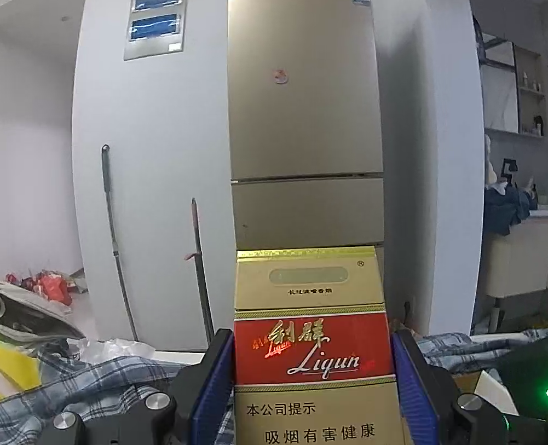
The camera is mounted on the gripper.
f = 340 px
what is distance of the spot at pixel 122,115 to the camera Roughly 1556 mm.
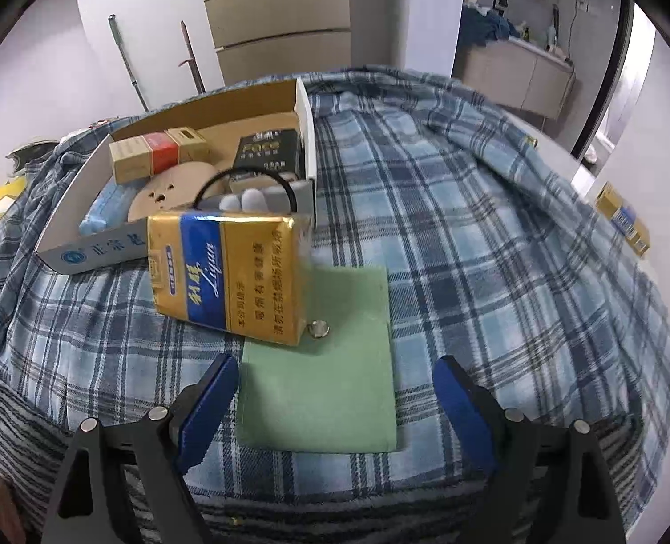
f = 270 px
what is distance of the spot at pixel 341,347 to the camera Roughly 122 mm.
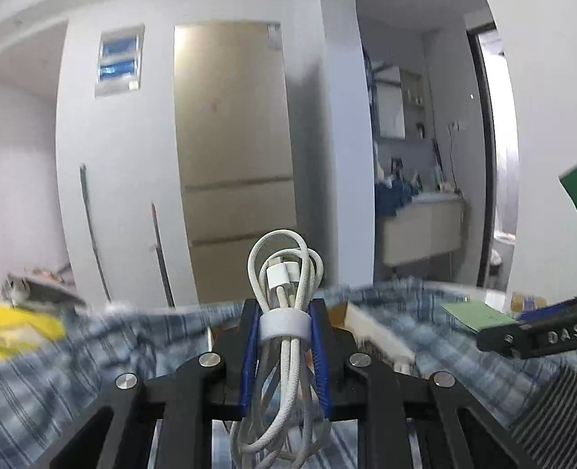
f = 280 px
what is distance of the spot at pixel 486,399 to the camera Roughly 234 mm.
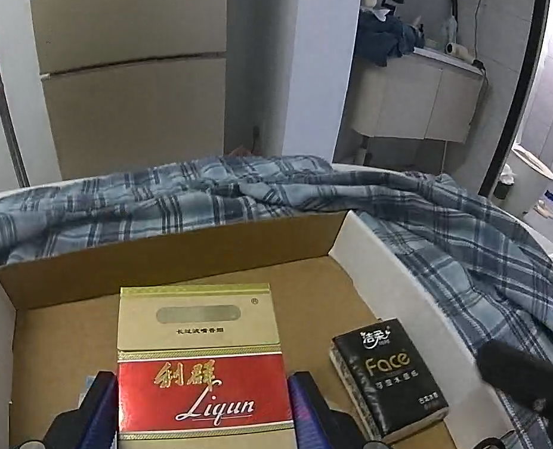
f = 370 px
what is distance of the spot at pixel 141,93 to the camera Roughly 949 mm.
